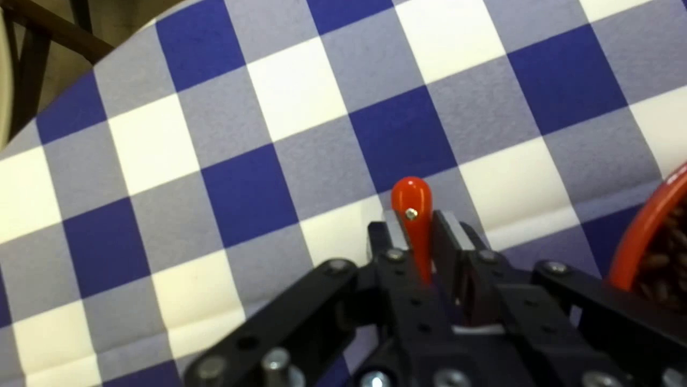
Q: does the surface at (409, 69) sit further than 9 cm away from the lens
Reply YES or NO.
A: YES
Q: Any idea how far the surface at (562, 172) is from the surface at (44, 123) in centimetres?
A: Approximately 27.0 cm
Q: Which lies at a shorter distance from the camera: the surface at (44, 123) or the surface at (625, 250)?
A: The surface at (625, 250)
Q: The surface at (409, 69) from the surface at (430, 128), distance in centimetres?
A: Approximately 3.2 cm
